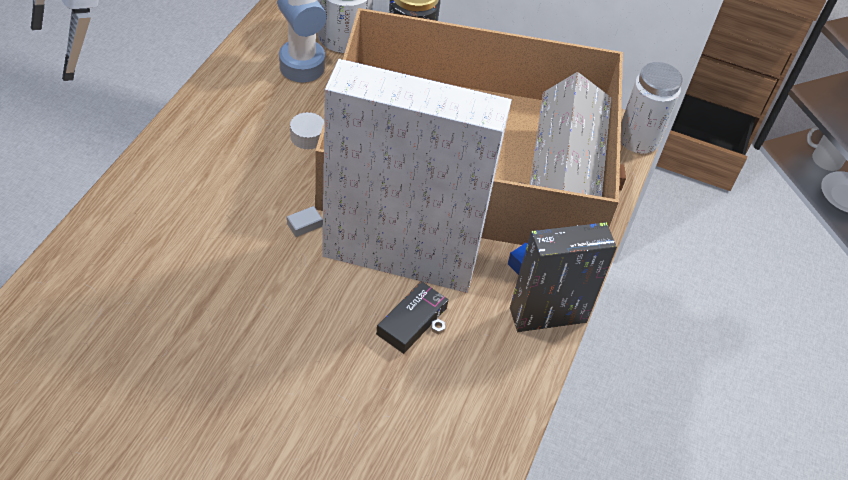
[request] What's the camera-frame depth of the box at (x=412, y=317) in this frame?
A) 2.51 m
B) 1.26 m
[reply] B
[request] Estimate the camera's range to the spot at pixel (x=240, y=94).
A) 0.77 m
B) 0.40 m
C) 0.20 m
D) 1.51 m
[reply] D
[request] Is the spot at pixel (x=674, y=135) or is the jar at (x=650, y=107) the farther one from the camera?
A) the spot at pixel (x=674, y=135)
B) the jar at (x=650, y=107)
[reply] A
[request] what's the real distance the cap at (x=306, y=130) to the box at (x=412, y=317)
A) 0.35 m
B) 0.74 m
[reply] A
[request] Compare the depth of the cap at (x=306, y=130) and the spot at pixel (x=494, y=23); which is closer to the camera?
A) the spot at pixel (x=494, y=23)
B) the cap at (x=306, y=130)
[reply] B
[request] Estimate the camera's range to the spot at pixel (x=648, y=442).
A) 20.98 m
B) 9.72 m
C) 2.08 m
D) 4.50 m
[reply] C
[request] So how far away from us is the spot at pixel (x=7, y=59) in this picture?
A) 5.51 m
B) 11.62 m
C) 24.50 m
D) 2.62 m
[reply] D
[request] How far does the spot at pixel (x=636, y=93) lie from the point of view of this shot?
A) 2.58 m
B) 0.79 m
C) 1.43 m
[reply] C
